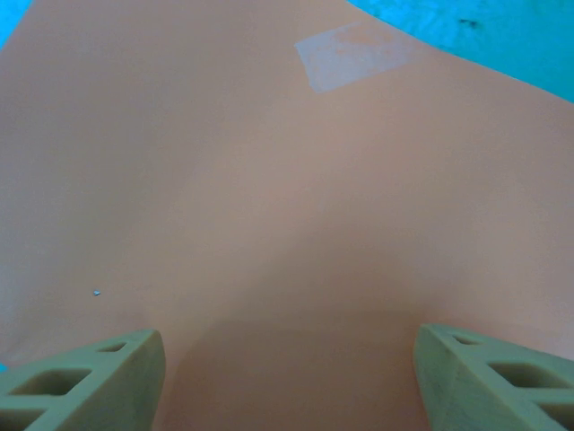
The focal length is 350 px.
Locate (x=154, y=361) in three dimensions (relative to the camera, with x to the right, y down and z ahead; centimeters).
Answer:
(-3.3, 3.8, 8.9)

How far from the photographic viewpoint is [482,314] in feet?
0.408

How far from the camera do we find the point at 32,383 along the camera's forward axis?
6.7 cm

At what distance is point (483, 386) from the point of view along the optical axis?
0.063 meters

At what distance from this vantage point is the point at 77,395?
6.1 cm

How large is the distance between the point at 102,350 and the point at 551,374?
0.300ft

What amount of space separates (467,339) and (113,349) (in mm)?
82

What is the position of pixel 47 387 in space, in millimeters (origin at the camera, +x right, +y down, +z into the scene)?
(-47, 35, 69)

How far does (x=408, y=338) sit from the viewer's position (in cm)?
12.1

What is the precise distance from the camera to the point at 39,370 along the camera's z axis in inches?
2.73

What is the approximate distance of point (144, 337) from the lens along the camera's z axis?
0.083 m

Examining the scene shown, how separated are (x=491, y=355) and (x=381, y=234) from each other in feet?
0.187

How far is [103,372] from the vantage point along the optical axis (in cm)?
6.9

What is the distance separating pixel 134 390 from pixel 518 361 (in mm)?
82
